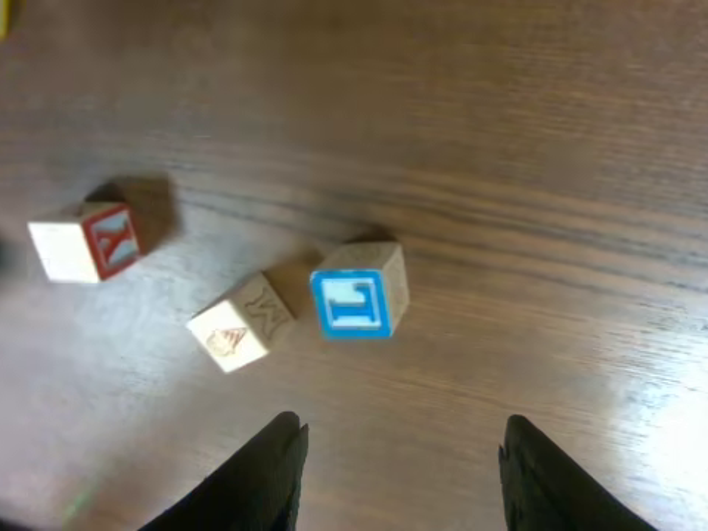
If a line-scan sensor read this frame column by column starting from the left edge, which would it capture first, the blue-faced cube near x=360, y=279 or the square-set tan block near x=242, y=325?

the square-set tan block

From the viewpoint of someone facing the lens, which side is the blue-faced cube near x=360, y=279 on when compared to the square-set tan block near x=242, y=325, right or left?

left

